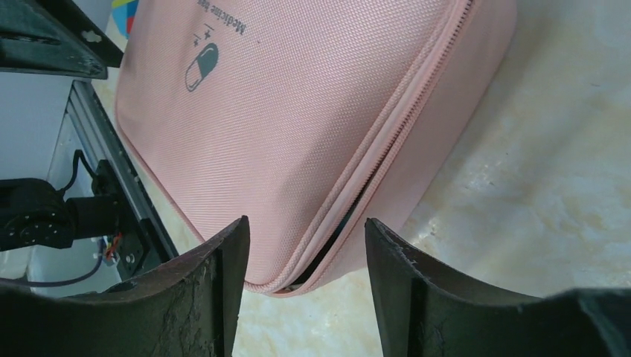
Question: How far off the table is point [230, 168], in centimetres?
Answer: It's 10.2 centimeters up.

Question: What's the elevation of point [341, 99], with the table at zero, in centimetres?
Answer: It's 9.9 centimeters up.

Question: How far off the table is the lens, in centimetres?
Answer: It's 22.7 centimeters up.

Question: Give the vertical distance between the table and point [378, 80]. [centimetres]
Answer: It's 9.6 centimeters up.

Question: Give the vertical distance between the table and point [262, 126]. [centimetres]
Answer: It's 10.2 centimeters up.

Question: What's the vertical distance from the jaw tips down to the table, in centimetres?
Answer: I'd estimate 11.0 centimeters.

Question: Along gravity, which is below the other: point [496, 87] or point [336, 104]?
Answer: Point [496, 87] is lower.

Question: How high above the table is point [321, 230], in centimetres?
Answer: Its height is 9.7 centimeters.

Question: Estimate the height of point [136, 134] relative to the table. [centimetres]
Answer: Its height is 9.7 centimeters.

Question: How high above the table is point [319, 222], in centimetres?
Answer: It's 9.7 centimeters up.

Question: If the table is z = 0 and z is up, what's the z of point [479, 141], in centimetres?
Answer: Its height is 0.0 centimeters.

